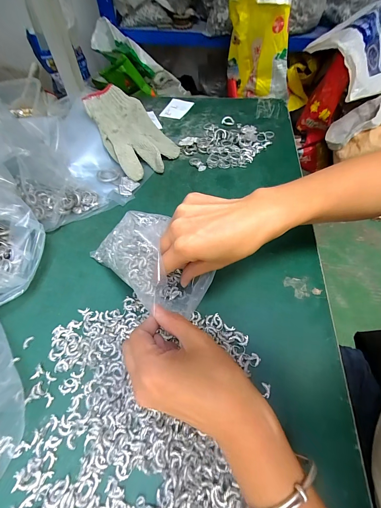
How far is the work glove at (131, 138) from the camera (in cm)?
45.4
